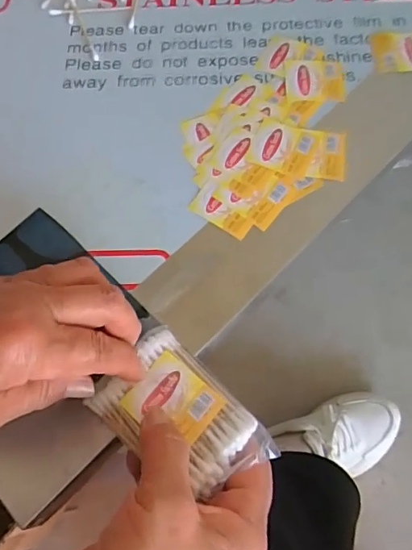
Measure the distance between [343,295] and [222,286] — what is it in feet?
1.632

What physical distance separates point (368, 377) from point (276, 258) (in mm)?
502

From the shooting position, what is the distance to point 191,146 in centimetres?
34.5

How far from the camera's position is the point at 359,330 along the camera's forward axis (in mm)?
751

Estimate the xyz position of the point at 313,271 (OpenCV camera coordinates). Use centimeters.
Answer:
(16.7, -0.7, 77.5)

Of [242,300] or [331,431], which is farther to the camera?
[331,431]

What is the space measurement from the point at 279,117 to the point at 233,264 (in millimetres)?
119

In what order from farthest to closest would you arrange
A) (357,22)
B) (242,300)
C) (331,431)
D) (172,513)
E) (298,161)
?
(331,431), (357,22), (298,161), (242,300), (172,513)

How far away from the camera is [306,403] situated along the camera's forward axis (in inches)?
30.00

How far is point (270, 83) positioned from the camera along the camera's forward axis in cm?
36.3

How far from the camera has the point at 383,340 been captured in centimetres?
74.2

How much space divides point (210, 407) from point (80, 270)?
0.099 metres

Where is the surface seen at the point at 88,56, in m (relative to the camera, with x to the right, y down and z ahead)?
(-0.093, -0.173, 0.375)

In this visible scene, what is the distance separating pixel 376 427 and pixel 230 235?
1.511 ft

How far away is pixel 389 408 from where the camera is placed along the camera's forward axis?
0.682 metres

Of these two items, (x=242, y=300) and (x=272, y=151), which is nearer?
(x=242, y=300)

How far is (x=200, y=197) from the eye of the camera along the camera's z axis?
1.078ft

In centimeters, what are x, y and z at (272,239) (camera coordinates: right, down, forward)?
(4.3, -2.4, 32.0)

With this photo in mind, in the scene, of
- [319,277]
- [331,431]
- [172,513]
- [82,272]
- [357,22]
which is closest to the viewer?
[172,513]

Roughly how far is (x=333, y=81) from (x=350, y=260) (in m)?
0.438

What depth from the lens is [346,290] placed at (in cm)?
76.3

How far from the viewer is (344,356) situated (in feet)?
2.467

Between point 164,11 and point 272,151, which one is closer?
point 272,151
